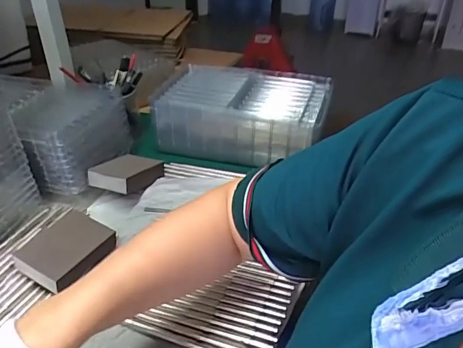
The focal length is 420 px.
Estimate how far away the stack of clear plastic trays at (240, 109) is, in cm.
74.7
